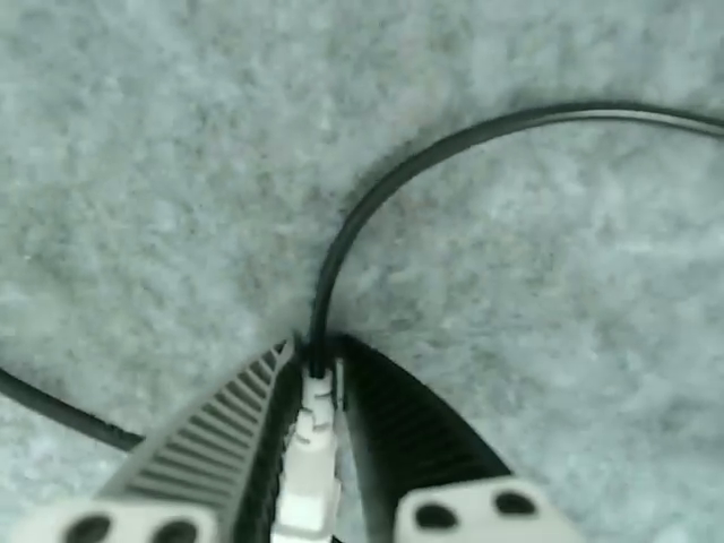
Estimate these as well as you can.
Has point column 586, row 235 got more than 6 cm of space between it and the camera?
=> yes
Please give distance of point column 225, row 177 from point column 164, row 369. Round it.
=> 6 cm
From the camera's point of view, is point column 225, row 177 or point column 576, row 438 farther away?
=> point column 576, row 438
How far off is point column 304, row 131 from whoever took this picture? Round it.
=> 12 cm
